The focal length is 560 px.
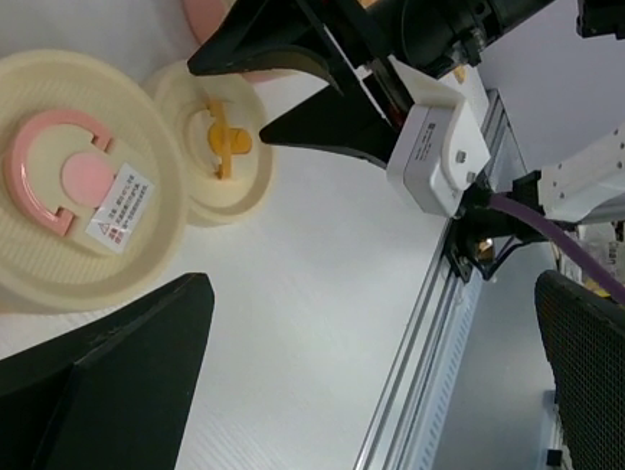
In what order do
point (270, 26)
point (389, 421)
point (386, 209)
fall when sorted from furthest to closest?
point (386, 209) → point (389, 421) → point (270, 26)

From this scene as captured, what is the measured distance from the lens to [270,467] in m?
0.42

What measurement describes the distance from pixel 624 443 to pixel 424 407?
0.56 meters

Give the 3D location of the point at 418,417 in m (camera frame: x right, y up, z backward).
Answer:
(0.116, -0.198, -0.609)

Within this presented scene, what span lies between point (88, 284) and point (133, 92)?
0.10 m

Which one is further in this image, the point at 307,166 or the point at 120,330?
the point at 307,166

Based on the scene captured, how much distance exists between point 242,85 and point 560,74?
698mm

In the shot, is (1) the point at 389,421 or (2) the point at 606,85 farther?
(2) the point at 606,85

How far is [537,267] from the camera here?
1.04m

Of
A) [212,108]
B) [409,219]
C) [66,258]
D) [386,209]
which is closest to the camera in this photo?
[66,258]

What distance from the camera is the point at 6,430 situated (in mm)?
73

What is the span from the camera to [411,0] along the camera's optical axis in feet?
0.95

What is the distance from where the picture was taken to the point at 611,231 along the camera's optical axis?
4.107 ft

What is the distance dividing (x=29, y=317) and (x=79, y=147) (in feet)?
0.33

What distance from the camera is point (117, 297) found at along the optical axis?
0.865ft

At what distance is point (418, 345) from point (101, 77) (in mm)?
465

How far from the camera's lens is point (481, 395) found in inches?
29.79

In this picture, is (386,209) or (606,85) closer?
(386,209)

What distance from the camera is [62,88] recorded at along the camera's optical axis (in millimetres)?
257

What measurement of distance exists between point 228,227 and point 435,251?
1.159 feet

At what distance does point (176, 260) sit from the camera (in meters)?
0.38

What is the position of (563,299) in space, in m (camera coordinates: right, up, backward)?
(0.057, -0.015, -0.123)

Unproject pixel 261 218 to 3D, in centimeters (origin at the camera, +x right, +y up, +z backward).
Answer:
(-3.9, 1.3, -44.6)
